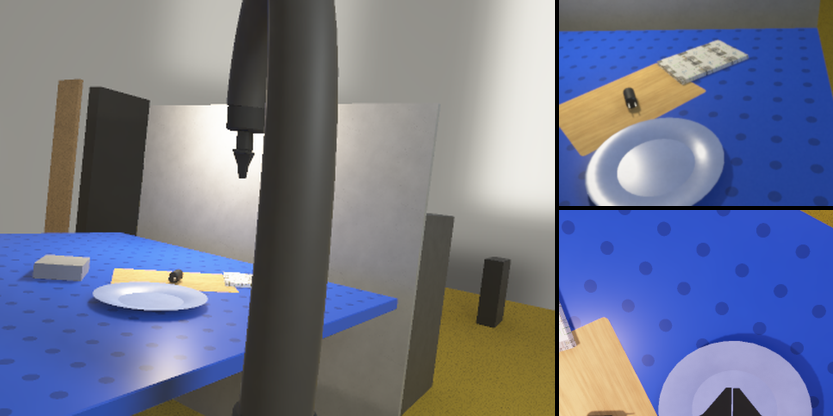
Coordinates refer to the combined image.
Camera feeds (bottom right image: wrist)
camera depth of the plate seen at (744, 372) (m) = 0.388
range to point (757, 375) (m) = 0.385
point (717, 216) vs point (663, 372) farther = point (663, 372)
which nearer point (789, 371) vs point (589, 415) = point (789, 371)
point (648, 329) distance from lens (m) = 0.405
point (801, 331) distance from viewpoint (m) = 0.368
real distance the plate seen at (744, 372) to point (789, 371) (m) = 0.062
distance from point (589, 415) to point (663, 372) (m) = 0.137
